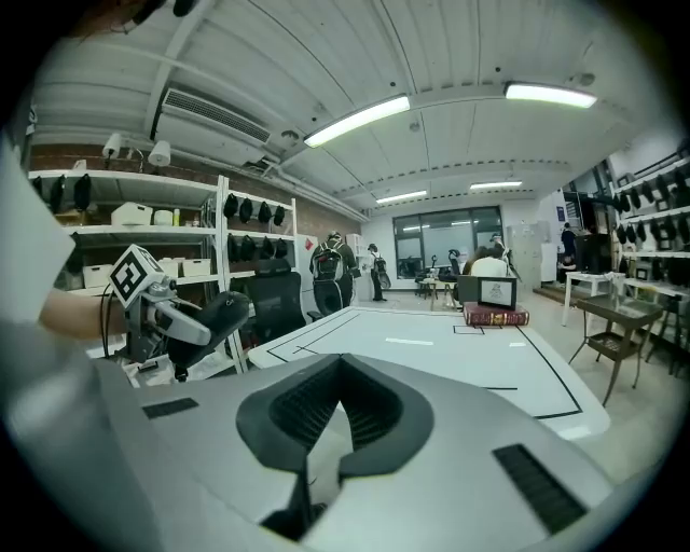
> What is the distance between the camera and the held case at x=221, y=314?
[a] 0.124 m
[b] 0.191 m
[b] 0.191 m
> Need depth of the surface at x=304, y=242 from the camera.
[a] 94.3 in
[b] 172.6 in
[a] 94.3 in
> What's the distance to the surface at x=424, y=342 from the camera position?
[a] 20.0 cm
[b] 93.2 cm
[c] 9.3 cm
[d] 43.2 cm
[d] 43.2 cm
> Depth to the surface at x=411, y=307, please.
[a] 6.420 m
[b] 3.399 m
[b] 3.399 m
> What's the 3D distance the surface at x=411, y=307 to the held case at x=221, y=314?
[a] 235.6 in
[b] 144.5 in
[b] 144.5 in
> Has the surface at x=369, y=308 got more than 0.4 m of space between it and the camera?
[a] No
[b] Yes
[b] Yes
